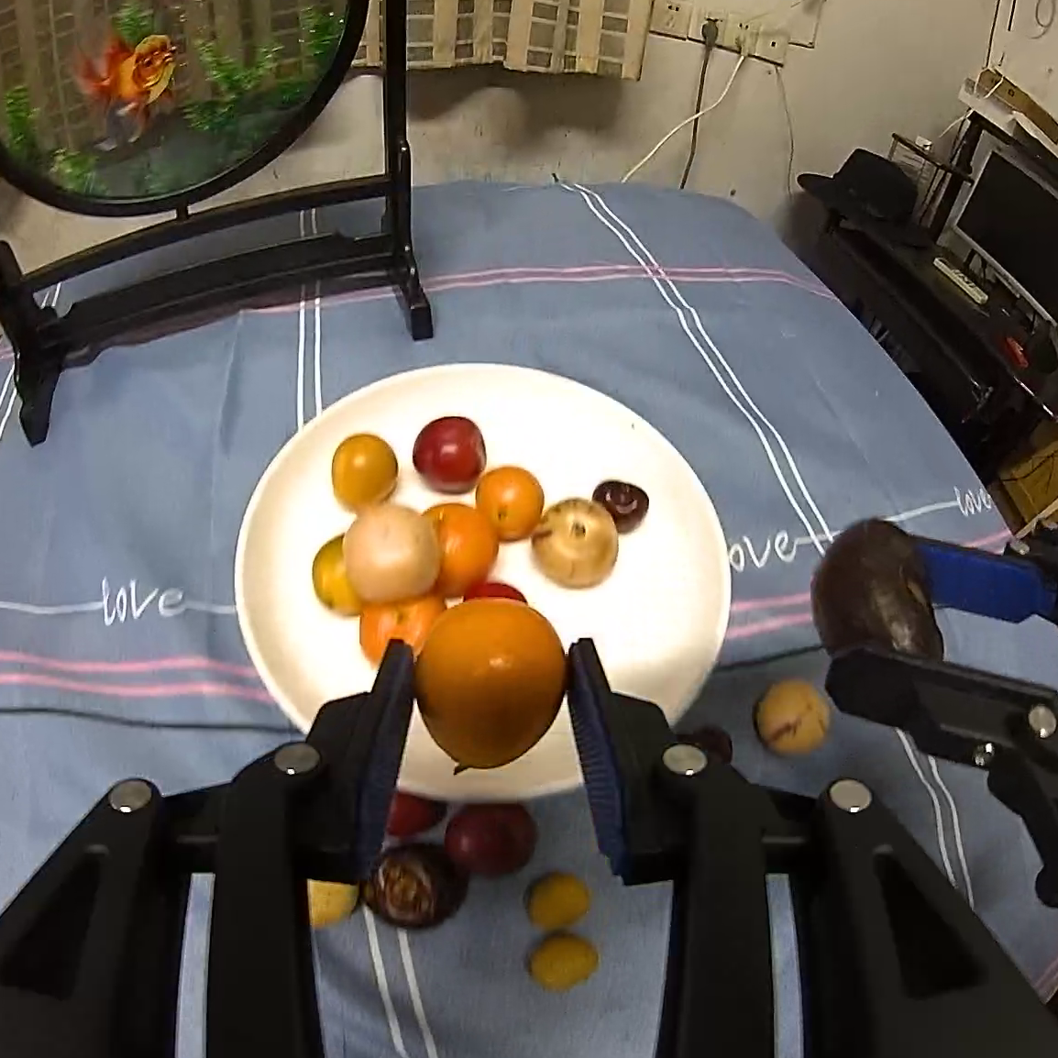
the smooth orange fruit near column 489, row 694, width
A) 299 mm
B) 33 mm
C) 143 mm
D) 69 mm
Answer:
B
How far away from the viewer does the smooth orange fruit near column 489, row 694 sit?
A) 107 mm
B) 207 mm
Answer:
A
